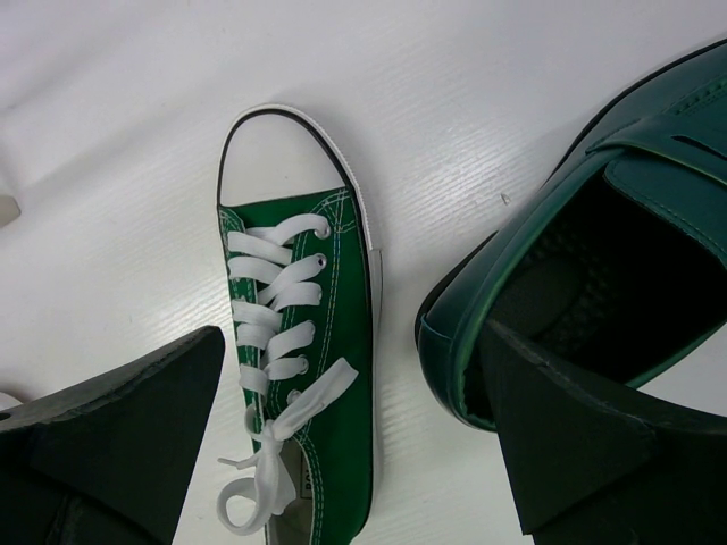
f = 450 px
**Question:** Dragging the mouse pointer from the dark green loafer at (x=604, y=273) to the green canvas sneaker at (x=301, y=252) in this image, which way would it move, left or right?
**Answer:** Left

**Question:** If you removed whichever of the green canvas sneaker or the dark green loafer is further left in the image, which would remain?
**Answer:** The dark green loafer

